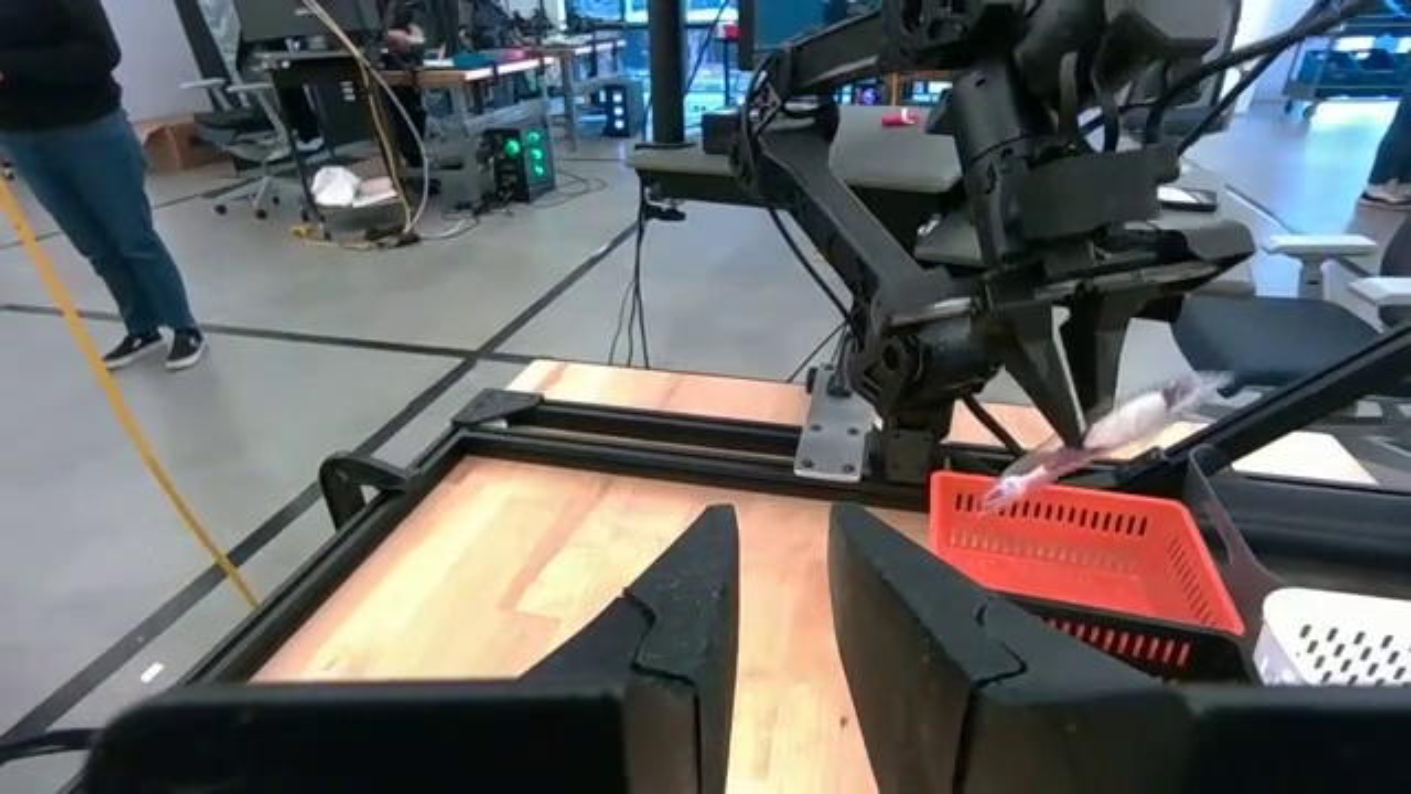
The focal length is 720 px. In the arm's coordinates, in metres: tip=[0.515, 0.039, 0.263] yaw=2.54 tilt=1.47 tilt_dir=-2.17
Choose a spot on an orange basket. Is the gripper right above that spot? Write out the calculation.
Orange basket: at (1099, 550)
Going straight down, the gripper lands: below the image
Error right in the image ≈ 0.233 m
Error up in the image ≈ 0.280 m
Image right, in the arm's axes = (cos(yaw), sin(yaw)) = (cos(2.54), sin(2.54)) = (-0.824, 0.566)
Image up, in the arm's axes = (-sin(yaw), cos(yaw)) = (-0.566, -0.824)
Move = error right × image right + error up × image up = 0.233 × (-0.824, 0.566) + 0.280 × (-0.566, -0.824) = (-0.350, -0.099) m
New position = tip + move = (0.515, 0.039) + (-0.350, -0.099) = (0.165, -0.060) m
Distance to move = √((-0.350)² + (-0.099)²) = 0.364 m
Lined up (within 0.02 m)? 0.364 ≥ 0.02, so no
